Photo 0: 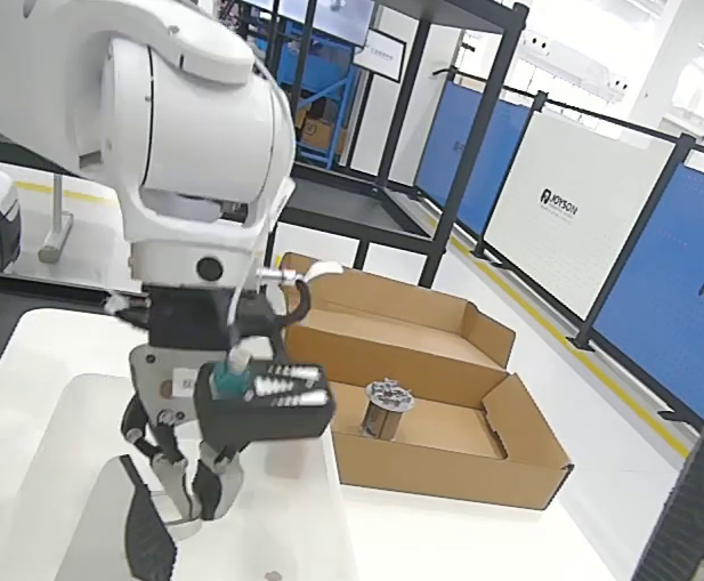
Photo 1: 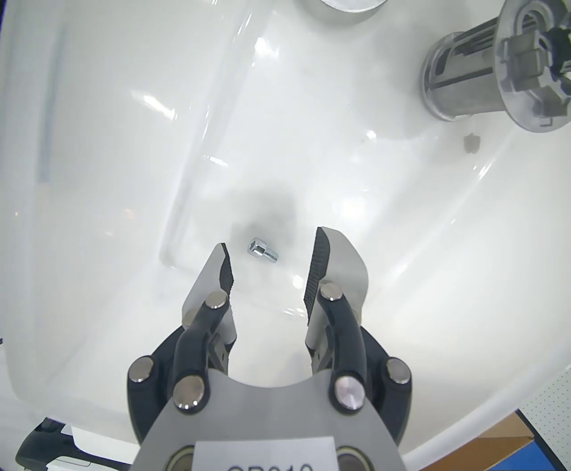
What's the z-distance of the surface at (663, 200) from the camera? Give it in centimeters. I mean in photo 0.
262.2

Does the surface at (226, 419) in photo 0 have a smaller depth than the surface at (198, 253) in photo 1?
No.

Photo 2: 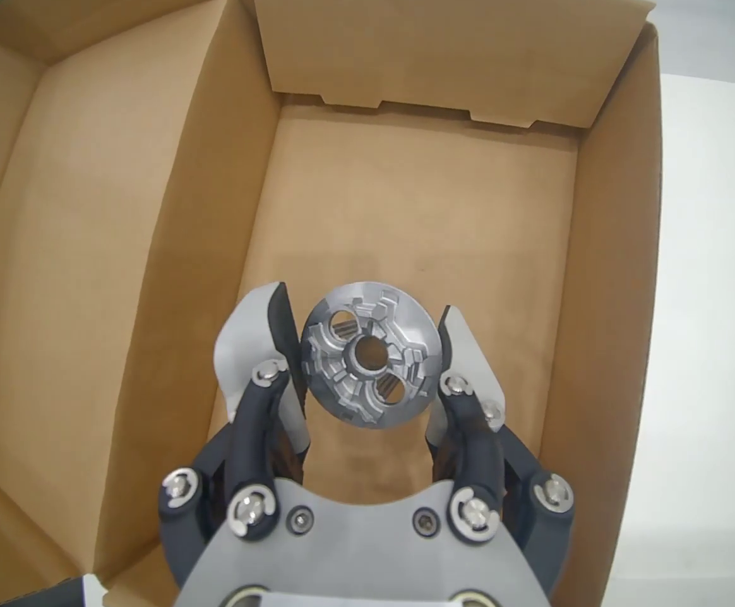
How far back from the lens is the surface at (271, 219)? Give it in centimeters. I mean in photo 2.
21.0

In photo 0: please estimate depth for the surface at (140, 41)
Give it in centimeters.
34.1

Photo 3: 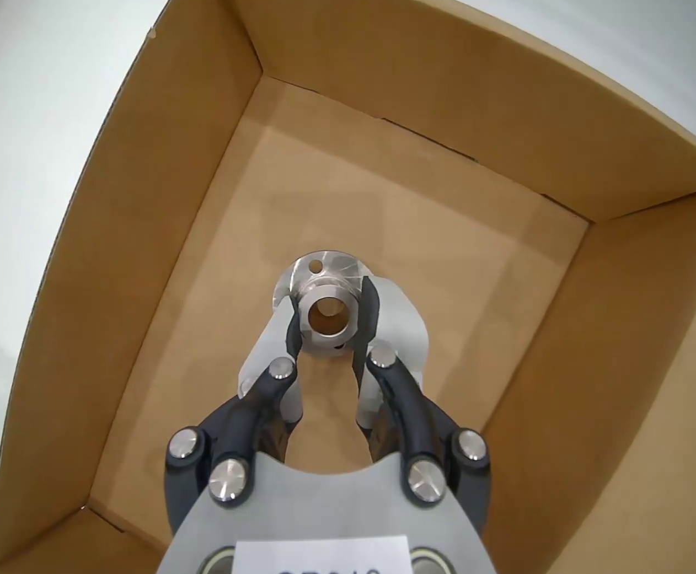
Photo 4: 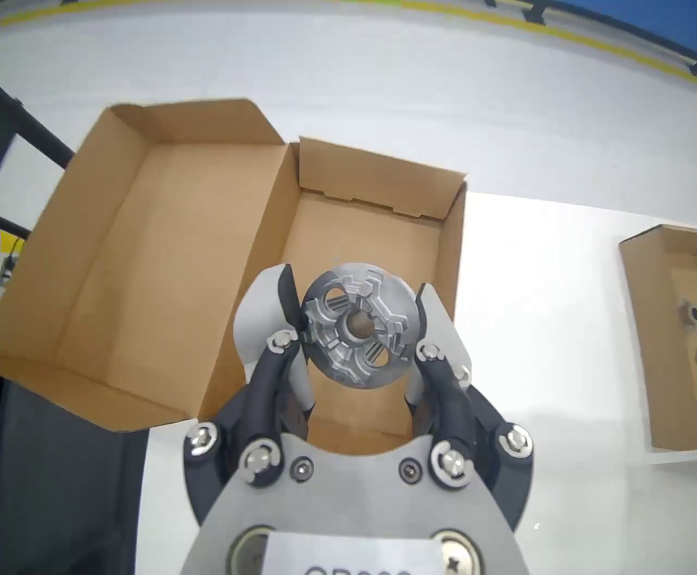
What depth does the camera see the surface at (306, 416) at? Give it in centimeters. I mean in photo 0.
29.8

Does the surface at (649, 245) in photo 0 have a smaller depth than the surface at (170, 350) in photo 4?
No.

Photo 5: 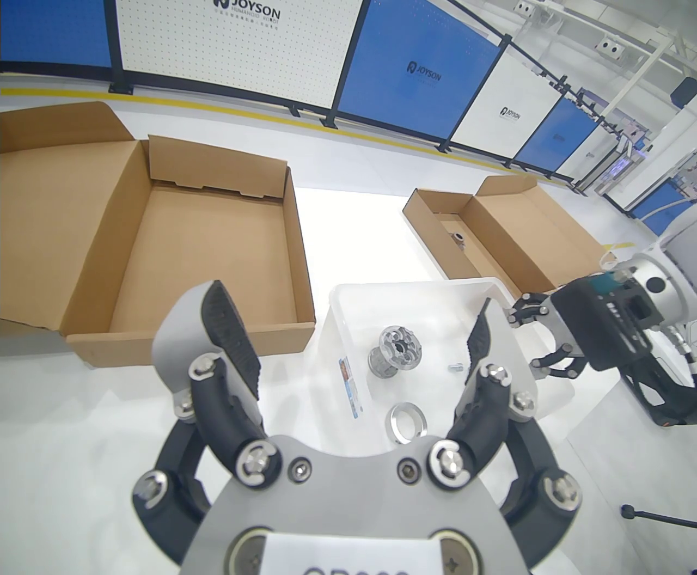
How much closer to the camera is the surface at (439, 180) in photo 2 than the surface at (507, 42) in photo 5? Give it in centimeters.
172.1

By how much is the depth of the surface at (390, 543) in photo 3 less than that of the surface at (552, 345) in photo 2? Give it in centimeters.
13.7

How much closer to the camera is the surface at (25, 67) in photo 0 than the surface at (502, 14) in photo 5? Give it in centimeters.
158.5

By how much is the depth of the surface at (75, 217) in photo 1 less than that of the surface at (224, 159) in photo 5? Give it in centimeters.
27.2

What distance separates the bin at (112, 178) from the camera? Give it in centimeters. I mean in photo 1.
13.1

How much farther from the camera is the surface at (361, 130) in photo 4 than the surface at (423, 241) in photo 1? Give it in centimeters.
96.4

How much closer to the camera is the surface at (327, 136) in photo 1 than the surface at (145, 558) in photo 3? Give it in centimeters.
2.0

